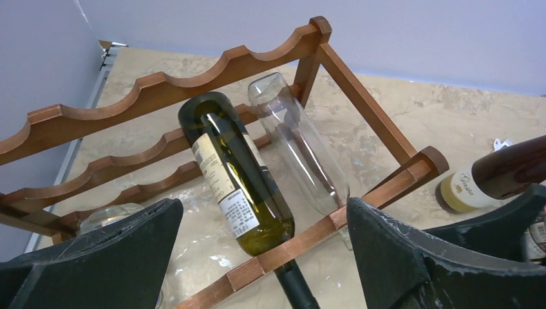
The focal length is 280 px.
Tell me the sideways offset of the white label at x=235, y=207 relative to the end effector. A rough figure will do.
It comes to 4 centimeters left.
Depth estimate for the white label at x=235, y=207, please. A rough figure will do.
Close to 31 centimeters.
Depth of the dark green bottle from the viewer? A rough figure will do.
Close to 31 centimeters.
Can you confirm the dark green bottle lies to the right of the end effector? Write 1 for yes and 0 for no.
0
